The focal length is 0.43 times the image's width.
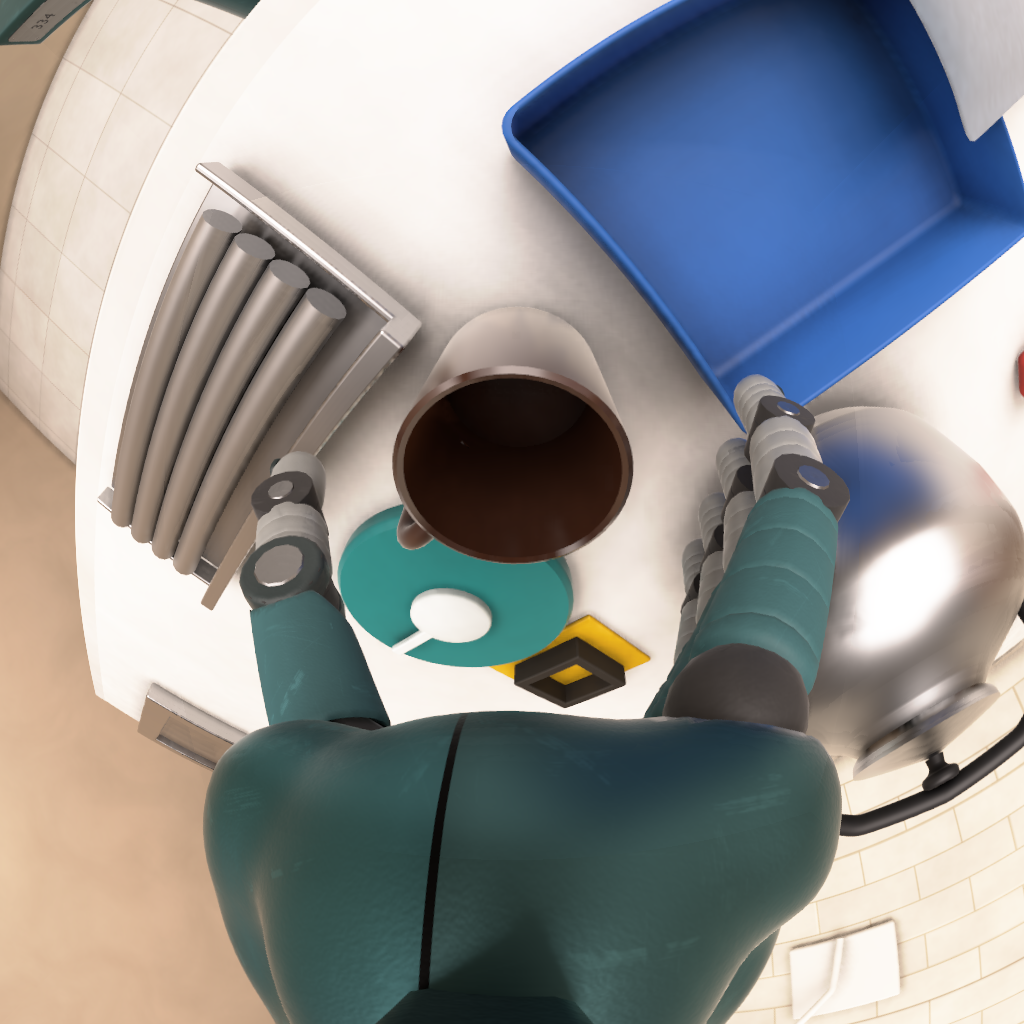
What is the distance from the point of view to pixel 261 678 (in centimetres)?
7.8

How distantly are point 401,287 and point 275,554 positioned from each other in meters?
0.15

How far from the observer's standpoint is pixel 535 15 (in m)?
0.10

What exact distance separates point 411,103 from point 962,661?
0.34 m

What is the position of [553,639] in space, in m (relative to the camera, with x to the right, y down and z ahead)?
(0.033, 0.101, 0.342)

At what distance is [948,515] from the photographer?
4.59 inches

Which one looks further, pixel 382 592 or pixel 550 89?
pixel 382 592

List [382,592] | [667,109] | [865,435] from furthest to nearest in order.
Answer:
[382,592]
[865,435]
[667,109]

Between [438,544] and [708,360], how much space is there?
7.54 inches

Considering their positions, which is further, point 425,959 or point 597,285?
point 597,285

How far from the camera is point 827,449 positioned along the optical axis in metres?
0.17

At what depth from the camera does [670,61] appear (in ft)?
0.36

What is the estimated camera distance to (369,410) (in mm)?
236

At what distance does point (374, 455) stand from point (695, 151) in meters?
0.24

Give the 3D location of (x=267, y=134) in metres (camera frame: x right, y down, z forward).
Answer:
(-0.117, -0.180, 0.133)

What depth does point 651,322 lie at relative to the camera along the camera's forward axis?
19.8 cm

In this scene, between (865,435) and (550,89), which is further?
(865,435)

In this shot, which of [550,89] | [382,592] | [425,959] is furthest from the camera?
[382,592]

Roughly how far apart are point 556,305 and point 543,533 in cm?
10.9

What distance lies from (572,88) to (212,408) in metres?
0.22

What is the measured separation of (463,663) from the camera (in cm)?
37.1

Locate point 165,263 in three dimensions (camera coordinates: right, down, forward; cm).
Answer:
(-19.8, -14.2, 17.0)

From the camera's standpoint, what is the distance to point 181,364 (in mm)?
174
